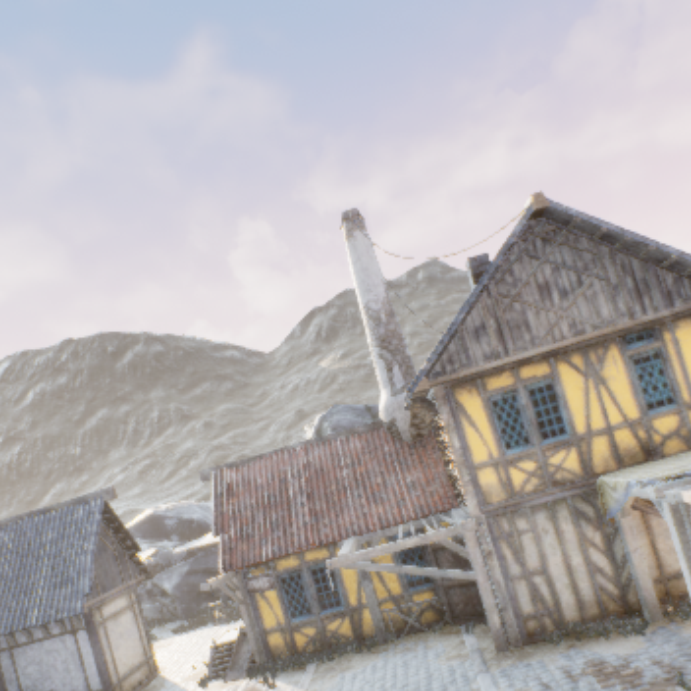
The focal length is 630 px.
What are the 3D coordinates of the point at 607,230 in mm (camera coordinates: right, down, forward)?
(5212, -2148, 13257)

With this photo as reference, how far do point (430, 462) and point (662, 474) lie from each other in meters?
7.31

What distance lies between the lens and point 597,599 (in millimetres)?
12768

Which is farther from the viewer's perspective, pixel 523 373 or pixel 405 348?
pixel 405 348

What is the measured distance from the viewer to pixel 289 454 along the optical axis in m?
18.7

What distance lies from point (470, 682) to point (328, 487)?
716 centimetres

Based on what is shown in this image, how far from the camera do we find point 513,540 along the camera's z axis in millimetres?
13129

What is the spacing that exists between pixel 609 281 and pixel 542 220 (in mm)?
1883

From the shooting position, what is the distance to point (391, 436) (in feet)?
60.3

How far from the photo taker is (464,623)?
601 inches

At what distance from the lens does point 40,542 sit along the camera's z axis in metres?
17.5

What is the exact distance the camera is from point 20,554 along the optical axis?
1738cm

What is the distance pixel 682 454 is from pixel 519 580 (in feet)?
13.6

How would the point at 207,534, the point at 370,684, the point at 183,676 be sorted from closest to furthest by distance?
the point at 370,684
the point at 183,676
the point at 207,534

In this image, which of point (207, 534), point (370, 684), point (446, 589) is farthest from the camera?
point (207, 534)

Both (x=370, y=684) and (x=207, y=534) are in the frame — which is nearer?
(x=370, y=684)

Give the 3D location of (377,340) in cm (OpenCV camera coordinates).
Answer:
(94, 1, 1900)

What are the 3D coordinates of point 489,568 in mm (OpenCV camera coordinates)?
(3111, 4861, 13045)

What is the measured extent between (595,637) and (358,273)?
11816 mm

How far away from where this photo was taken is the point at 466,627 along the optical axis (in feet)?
47.4

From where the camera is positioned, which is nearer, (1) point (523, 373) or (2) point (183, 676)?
(1) point (523, 373)

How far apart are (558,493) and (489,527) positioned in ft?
5.28

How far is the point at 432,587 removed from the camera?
15916 millimetres
